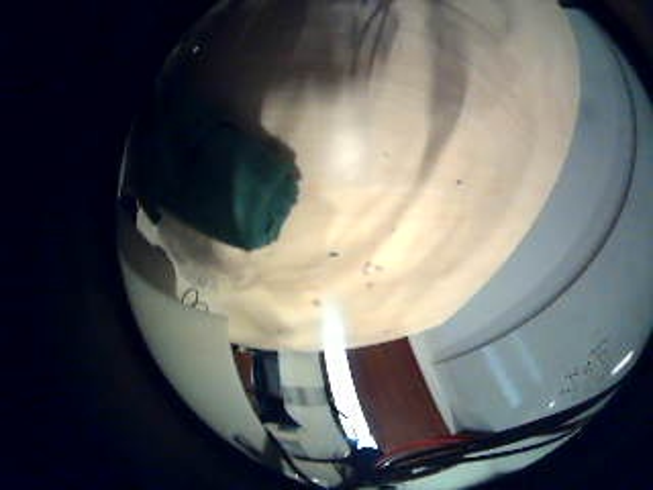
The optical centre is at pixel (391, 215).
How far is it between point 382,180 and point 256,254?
0.08 metres

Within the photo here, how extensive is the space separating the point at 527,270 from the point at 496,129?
2.447 feet

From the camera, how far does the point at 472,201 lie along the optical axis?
0.307ft

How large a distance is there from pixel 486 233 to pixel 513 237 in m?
0.07

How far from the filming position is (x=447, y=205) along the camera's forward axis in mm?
88

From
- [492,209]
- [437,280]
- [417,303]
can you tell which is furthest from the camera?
[417,303]

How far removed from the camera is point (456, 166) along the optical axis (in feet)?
0.24

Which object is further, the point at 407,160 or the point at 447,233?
the point at 447,233

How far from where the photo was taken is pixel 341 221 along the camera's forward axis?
0.07 m

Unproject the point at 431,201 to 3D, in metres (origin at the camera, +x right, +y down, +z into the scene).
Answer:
(0.022, -0.008, 0.083)

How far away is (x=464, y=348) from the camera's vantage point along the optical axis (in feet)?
2.52

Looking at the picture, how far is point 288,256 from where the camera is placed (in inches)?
2.89

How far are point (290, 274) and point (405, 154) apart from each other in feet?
0.31

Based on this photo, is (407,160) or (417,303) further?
(417,303)

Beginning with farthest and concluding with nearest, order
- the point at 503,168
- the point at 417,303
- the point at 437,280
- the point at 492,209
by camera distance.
the point at 417,303 > the point at 437,280 > the point at 492,209 > the point at 503,168

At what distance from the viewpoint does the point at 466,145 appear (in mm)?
70

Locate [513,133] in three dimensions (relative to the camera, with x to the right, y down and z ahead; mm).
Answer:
(77, -52, 73)

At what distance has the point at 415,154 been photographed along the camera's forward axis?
0.07 meters

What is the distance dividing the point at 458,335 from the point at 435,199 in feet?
3.99

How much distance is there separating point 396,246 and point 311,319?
0.12m

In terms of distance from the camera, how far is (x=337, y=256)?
84 mm

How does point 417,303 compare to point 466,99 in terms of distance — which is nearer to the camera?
point 466,99

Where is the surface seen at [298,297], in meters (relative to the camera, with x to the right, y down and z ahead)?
(-0.071, 0.062, 0.096)
